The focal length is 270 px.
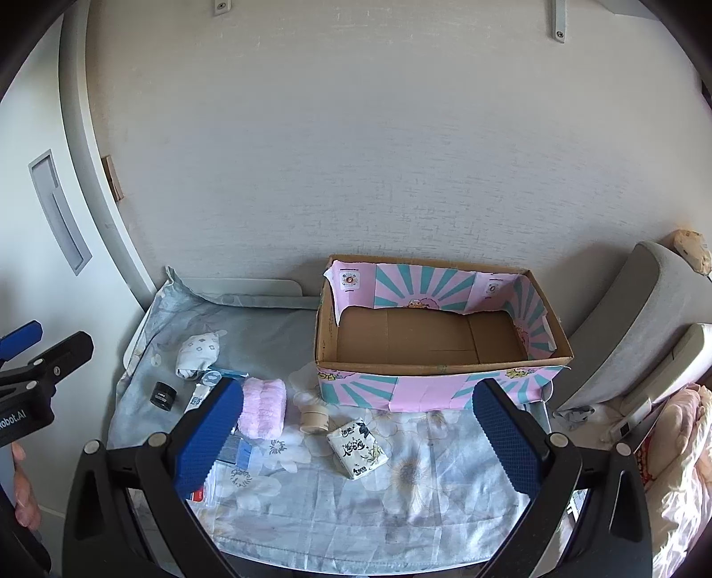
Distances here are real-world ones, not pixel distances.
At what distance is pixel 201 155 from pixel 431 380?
0.395 meters

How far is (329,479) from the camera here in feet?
0.894

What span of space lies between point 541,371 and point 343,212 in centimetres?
32.8

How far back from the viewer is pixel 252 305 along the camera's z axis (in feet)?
1.434

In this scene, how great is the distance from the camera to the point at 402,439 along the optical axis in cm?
30.7

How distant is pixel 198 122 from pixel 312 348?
358 millimetres

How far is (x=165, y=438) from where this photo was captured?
0.204 ft

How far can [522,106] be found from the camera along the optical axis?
0.702 feet

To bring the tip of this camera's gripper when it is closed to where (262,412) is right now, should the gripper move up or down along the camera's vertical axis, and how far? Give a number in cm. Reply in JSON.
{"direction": "down", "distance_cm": 9.1}

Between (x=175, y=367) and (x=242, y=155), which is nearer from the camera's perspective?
(x=242, y=155)

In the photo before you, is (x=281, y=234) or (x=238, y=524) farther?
(x=281, y=234)

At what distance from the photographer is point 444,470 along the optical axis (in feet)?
0.905

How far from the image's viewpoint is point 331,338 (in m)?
0.337

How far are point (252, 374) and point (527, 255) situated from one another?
462 millimetres

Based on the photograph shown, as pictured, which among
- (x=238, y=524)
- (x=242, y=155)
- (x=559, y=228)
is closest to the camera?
(x=238, y=524)

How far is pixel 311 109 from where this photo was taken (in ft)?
0.812

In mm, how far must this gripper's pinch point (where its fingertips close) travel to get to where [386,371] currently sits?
141

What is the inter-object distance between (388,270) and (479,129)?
0.230 m

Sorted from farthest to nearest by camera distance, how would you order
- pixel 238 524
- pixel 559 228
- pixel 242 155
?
pixel 559 228, pixel 242 155, pixel 238 524

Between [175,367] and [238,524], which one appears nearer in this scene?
[238,524]

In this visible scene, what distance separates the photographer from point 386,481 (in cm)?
27.1

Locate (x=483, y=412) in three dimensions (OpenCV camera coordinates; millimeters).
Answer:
(51, 44, 96)

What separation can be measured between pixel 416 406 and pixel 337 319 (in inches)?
6.38

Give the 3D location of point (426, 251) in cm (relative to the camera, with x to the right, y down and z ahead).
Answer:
(10.3, -7.6, 38.9)

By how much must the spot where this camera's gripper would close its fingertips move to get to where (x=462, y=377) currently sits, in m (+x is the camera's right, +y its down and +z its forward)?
(0.113, 0.043, 0.142)

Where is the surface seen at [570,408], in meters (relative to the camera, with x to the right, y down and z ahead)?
(0.535, 0.264, 0.491)

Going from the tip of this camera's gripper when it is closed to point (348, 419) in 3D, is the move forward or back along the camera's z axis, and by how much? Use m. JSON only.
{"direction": "forward", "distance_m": 0.197}
